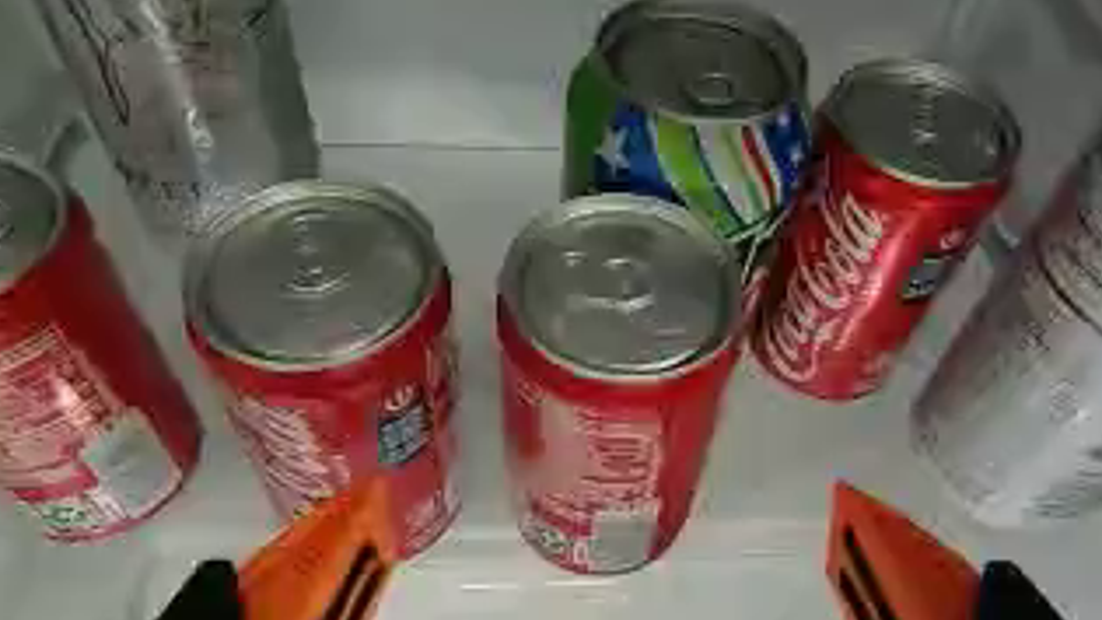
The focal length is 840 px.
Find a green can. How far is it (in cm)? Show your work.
Position in the image: (687, 103)
Opposite edges: (583, 63), (802, 173)
Size in pixels = √((802 - 583)² + (173 - 63)²) = 245 px
Actual size ≈ 6.3 cm
Distance = focal length × actual size / size in pixels = 840 × 6.3 / 245 = 21.6 cm
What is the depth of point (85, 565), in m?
0.241
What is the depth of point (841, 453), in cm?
28.3
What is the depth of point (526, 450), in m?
0.209
